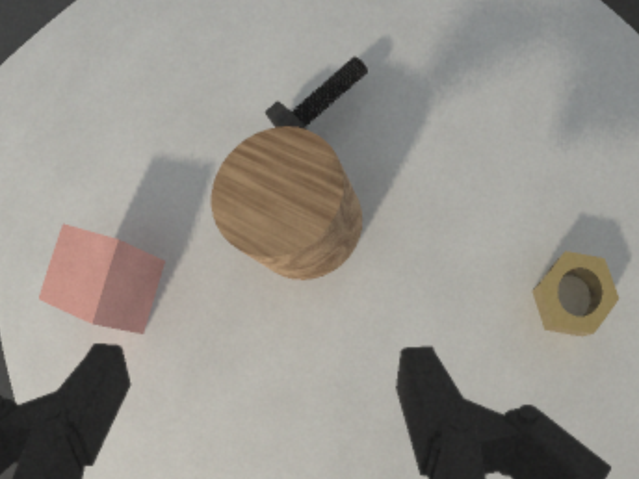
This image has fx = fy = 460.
the cylinder located at (286, 203) approach depth from the jaw tips - 3 in
gripper advance needed to reach the block located at (101, 279) - 4 in
closer to TCP (the nut located at (597, 290)/the spot at pixel (290, 409)) - the spot at pixel (290, 409)
